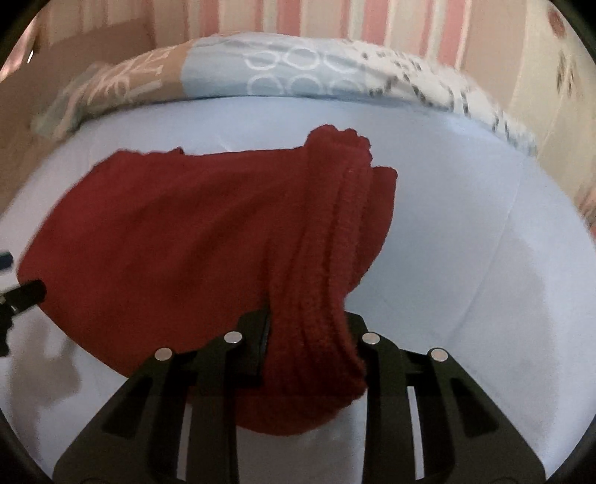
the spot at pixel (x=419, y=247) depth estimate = 0.209 meters
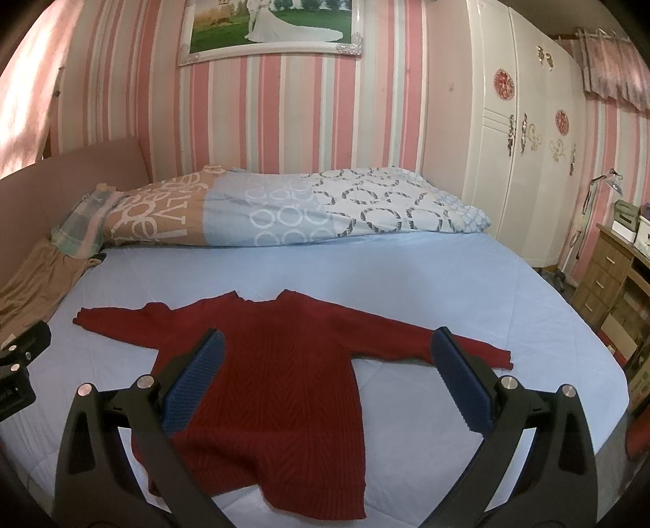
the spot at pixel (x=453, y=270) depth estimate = 0.783 meters
